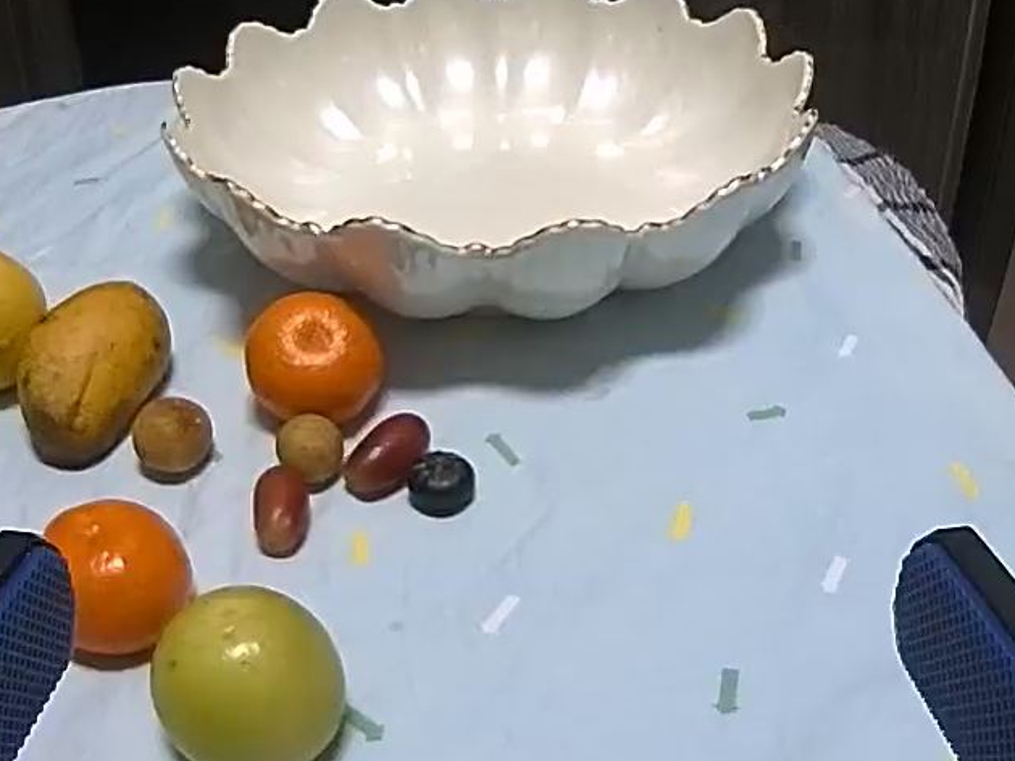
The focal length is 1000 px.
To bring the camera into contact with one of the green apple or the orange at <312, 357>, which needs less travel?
The green apple.
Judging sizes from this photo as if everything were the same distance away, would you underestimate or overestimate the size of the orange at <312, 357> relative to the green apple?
Underestimate.
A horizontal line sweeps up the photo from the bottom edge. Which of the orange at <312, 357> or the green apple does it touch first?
The green apple.
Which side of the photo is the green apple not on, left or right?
Right.
